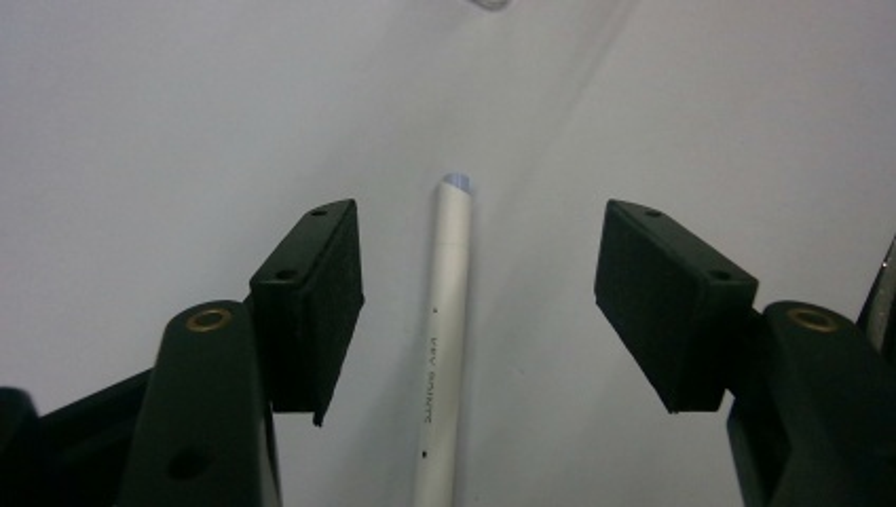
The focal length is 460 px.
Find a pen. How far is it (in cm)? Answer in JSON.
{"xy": [444, 349], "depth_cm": 15.9}
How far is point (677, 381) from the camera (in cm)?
8.1
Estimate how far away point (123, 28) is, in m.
0.203
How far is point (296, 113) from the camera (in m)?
0.193
